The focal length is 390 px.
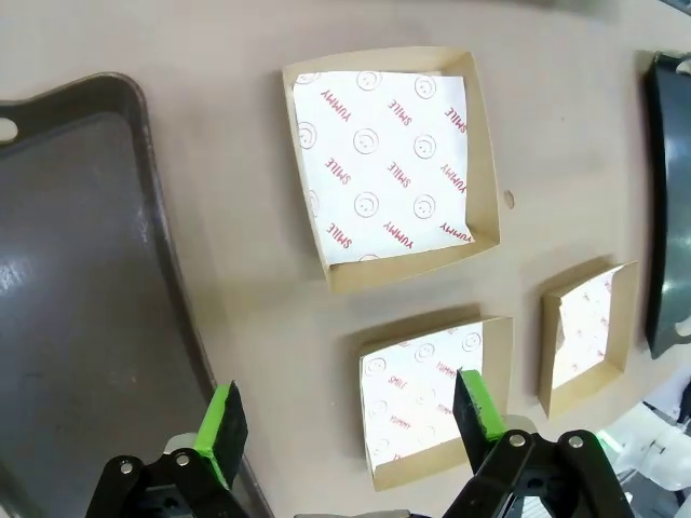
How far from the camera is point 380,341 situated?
295 millimetres

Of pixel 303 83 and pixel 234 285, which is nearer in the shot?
pixel 303 83

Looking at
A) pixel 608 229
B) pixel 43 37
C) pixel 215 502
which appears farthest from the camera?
pixel 608 229

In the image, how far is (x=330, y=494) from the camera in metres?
0.323

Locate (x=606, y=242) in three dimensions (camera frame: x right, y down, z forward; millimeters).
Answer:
(270, -23, 342)

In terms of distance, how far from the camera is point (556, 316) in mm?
313

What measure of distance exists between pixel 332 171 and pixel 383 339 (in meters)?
0.132

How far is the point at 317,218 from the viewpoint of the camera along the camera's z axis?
25.8 cm

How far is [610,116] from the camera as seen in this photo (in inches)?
12.20

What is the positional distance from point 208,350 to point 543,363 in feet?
1.009

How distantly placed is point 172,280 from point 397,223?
0.526 ft

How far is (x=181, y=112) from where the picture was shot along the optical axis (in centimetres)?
22.0

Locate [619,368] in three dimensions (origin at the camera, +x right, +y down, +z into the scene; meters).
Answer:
(0.323, 0.123, 0.371)

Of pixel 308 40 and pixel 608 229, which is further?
pixel 608 229

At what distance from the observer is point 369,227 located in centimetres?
27.1

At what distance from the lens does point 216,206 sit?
24.0cm

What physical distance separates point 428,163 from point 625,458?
754mm

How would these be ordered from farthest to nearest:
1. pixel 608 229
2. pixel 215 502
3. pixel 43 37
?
pixel 608 229 > pixel 43 37 > pixel 215 502

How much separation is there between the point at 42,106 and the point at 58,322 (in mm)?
148

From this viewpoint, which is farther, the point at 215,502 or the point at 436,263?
the point at 436,263

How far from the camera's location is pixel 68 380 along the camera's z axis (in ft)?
0.768

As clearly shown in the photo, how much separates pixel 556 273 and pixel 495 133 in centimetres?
14.6

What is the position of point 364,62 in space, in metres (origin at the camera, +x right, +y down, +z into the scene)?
(0.012, -0.131, 0.230)
